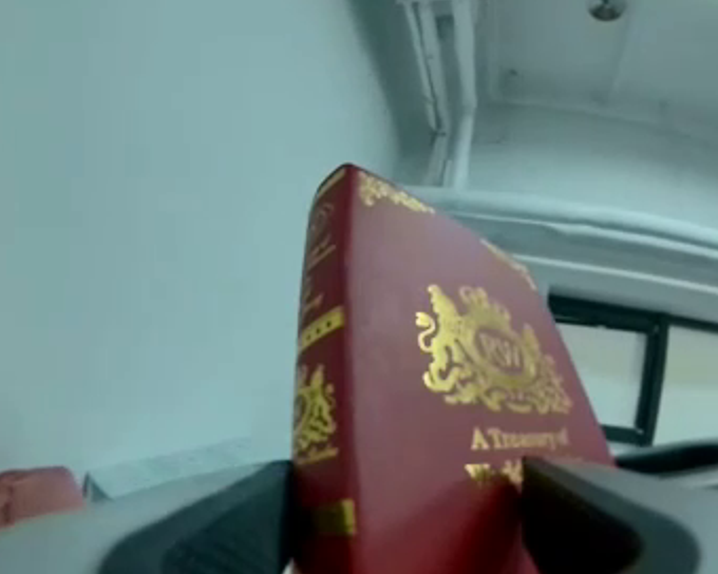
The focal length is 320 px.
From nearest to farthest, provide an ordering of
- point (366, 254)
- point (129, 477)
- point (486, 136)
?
point (366, 254)
point (129, 477)
point (486, 136)

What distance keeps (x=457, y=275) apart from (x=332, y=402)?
0.078 m

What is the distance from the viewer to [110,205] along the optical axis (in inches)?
25.86

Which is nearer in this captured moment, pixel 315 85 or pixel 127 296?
pixel 127 296

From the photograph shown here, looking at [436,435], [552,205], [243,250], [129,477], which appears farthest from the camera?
[552,205]

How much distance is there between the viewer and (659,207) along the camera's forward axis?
1532mm

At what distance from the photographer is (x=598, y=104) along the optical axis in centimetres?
184.3

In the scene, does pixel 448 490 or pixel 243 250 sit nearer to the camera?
pixel 448 490

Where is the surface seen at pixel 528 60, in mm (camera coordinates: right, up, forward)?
(1193, 1708, 1874)

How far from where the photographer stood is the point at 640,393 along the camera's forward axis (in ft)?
5.580

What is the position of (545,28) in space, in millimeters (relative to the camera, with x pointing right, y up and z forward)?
(1186, 1778, 1589)

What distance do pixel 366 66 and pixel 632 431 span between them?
2.997 metres

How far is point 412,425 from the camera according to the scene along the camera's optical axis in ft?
0.292

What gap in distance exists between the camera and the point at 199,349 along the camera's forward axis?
951 mm

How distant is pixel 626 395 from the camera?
5.730ft

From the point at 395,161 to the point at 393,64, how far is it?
0.682 metres

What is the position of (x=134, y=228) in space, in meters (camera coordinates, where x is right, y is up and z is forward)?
(-0.563, 0.149, 0.722)

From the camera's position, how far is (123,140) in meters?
0.651

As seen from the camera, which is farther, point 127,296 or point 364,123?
point 364,123

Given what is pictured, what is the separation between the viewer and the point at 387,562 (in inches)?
2.44

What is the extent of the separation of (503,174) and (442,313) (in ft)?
7.294

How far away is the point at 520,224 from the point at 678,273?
4.137 feet

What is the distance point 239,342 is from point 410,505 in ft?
3.744
